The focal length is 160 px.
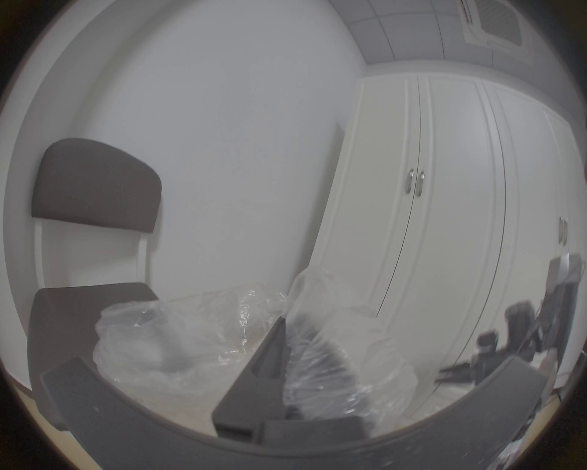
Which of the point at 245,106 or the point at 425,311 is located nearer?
the point at 425,311

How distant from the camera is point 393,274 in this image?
1.817 ft

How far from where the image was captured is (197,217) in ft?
1.771

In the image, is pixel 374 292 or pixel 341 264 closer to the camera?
pixel 374 292

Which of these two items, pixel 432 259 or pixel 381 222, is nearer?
pixel 432 259

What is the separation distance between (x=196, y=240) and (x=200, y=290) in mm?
230

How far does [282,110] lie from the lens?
26.38 inches

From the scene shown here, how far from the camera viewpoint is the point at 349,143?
0.745 metres

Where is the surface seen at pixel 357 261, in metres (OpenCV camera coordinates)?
(0.279, 0.113, 0.658)

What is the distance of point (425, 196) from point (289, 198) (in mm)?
670

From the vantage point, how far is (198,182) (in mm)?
509

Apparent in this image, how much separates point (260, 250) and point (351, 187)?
56.0 centimetres

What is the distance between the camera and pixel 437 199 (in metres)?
0.475

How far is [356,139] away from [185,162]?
0.799 m

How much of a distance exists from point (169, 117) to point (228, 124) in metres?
0.226

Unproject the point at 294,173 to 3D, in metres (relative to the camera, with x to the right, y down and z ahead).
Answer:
(0.007, -0.350, 0.855)

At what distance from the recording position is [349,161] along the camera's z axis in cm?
73.7

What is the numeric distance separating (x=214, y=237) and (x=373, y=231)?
2.196 feet

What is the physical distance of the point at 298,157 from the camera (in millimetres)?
845

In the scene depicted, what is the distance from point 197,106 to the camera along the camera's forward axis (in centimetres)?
41.0

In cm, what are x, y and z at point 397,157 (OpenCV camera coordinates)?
(47.0, -35.1, 58.5)
